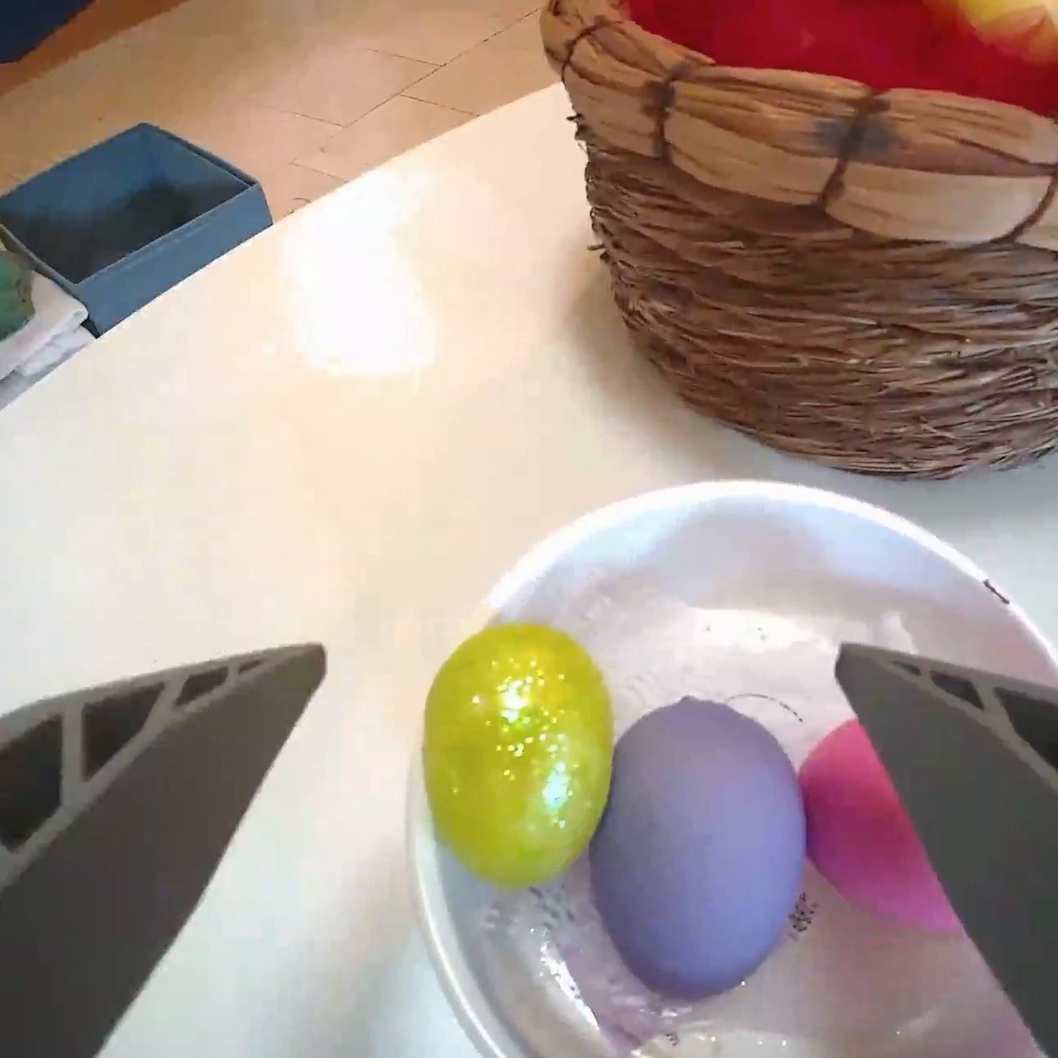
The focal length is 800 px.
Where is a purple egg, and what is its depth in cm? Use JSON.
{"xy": [700, 842], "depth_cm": 13.6}
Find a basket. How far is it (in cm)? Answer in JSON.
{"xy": [906, 278], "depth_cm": 18.6}
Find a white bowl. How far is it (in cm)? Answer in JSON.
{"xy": [869, 1053], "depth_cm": 14.4}
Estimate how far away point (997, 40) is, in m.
0.208
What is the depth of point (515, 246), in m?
0.340
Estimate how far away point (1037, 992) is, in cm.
6.6
